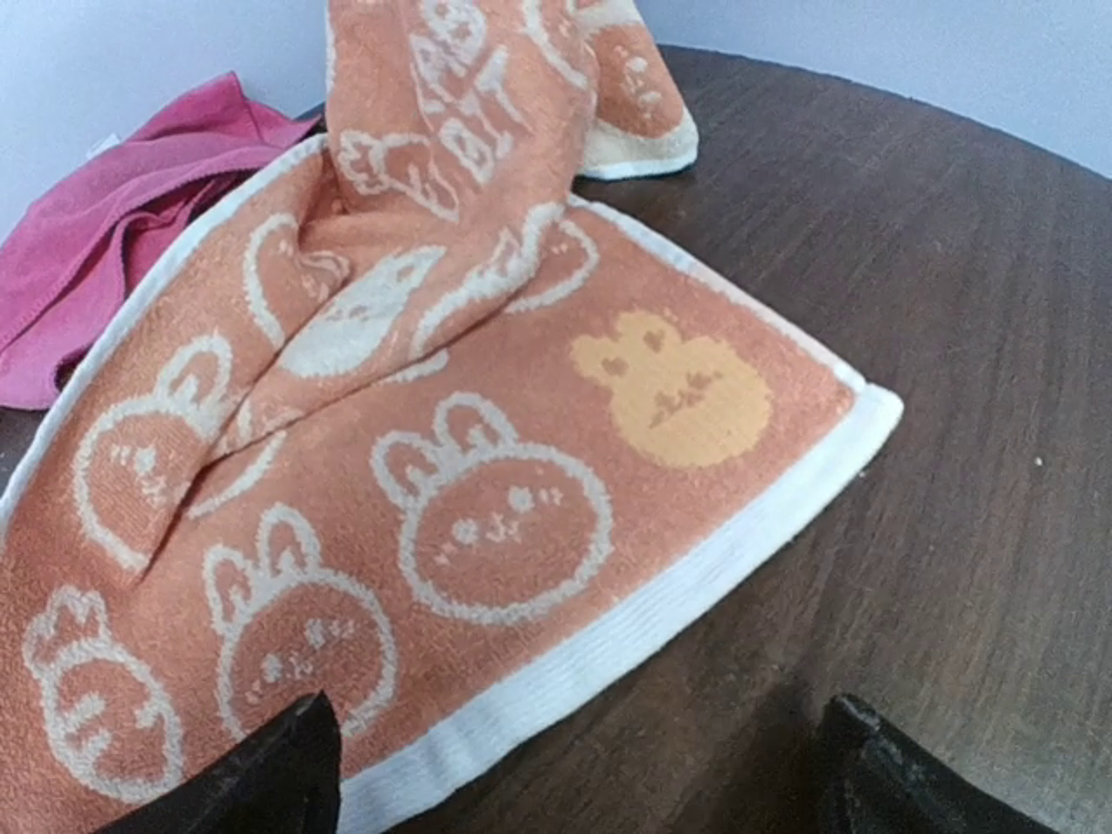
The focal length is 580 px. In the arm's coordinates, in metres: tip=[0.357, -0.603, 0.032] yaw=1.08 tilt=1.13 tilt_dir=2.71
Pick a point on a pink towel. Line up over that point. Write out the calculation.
Pink towel: pixel (87, 242)
Going straight down, the gripper lands at: (585, 748)
Gap right in the image ≈ -0.246 m
Gap up in the image ≈ 0.193 m
Image right, in the arm's axes = (cos(yaw), sin(yaw)) = (cos(1.08), sin(1.08)) = (0.471, 0.882)
Image up, in the arm's axes = (-sin(yaw), cos(yaw)) = (-0.882, 0.471)
Move = gap right × image right + gap up × image up = -0.246 × (0.471, 0.882) + 0.193 × (-0.882, 0.471) = (-0.286, -0.126) m
Goal = tip + move = (0.357, -0.603) + (-0.286, -0.126) = (0.071, -0.729) m
Distance to move = √((-0.286)² + (-0.126)²) = 0.313 m
Lined up before moving (within 0.02 m)? 0.313 ≥ 0.02, so no
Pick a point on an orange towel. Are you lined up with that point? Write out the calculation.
Orange towel: pixel (423, 442)
Going straight down, the gripper lands at: (585, 748)
Gap right in the image ≈ -0.042 m
Gap up in the image ≈ 0.077 m
Image right, in the arm's axes = (cos(yaw), sin(yaw)) = (cos(1.08), sin(1.08)) = (0.471, 0.882)
Image up, in the arm's axes = (-sin(yaw), cos(yaw)) = (-0.882, 0.471)
Move = gap right × image right + gap up × image up = -0.042 × (0.471, 0.882) + 0.077 × (-0.882, 0.471) = (-0.088, -0.001) m
Goal = tip + move = (0.357, -0.603) + (-0.088, -0.001) = (0.269, -0.604) m
Distance to move = √((-0.088)² + (-0.001)²) = 0.088 m
Lined up (within 0.02 m)? 0.088 ≥ 0.02, so no
